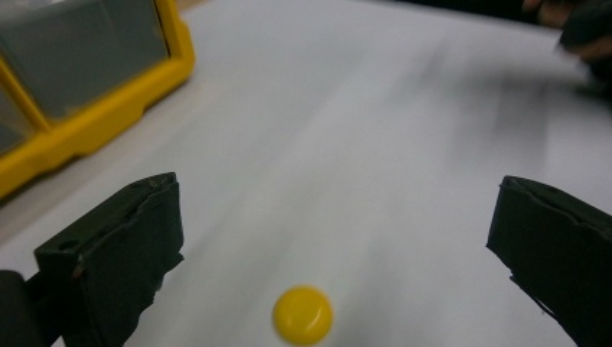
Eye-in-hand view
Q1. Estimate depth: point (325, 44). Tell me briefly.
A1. Close to 36.3cm.

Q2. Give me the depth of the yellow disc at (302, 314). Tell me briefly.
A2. 15.1cm.

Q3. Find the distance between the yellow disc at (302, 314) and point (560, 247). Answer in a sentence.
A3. I'd say 11.3cm.

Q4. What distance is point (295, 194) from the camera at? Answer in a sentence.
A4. It's about 20.9cm away.

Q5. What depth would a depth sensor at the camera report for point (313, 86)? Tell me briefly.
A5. 30.0cm or so.

